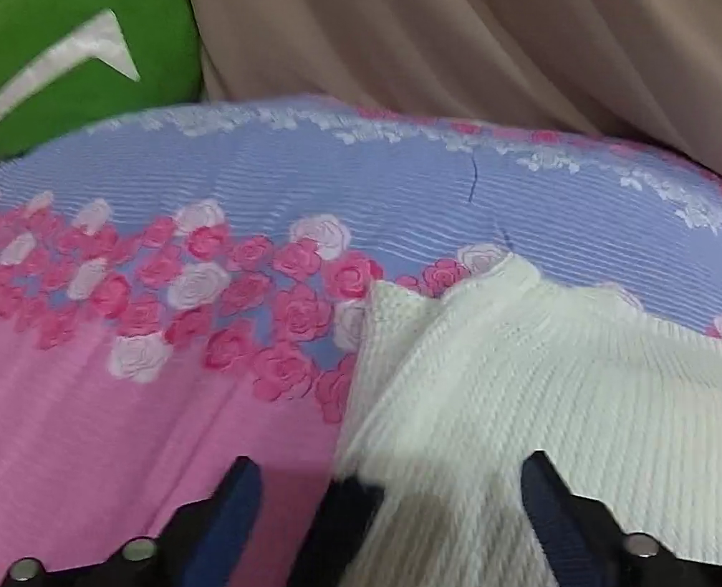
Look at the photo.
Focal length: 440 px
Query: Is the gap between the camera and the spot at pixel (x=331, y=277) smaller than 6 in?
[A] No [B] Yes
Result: A
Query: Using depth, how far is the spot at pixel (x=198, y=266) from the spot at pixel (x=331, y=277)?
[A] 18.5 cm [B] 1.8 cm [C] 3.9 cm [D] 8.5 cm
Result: D
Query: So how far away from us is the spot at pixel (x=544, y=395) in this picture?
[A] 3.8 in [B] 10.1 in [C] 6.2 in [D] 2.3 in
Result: C
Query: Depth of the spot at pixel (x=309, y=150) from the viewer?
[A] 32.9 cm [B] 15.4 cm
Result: A
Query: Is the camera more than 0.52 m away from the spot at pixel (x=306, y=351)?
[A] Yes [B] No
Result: B
